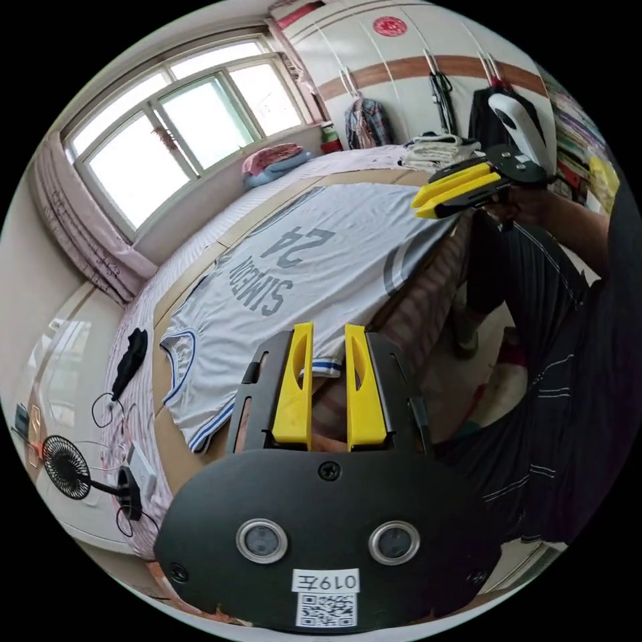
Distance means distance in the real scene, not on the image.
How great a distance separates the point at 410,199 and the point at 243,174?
3099 mm

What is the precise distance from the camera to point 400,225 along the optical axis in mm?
537

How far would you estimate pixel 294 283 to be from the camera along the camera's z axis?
1.827ft

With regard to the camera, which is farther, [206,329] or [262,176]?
[262,176]

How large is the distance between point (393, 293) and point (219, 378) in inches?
19.61

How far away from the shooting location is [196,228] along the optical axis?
238.9 cm

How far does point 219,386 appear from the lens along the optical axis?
43.4 centimetres

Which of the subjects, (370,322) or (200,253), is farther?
(200,253)

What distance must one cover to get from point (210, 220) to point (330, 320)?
3049 millimetres

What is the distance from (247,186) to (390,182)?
279.3 centimetres

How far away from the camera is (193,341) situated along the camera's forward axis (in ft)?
1.984

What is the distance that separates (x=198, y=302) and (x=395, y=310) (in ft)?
2.777

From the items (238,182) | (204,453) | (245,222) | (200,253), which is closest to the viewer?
(204,453)

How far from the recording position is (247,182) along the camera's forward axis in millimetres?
2343

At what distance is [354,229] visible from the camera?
61.0 centimetres

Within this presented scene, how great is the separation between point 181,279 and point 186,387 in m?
1.082

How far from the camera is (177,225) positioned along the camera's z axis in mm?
2160

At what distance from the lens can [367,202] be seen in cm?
69.6

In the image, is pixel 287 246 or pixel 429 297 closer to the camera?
pixel 429 297

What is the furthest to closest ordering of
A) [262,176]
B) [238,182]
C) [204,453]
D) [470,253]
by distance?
[238,182] → [262,176] → [470,253] → [204,453]

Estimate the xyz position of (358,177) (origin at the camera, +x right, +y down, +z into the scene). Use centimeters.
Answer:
(21.7, -92.2, 95.1)

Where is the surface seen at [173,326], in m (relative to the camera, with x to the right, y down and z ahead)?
(-0.732, 0.005, 0.748)

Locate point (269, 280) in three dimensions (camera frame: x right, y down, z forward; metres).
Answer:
(-0.183, -0.154, 0.620)
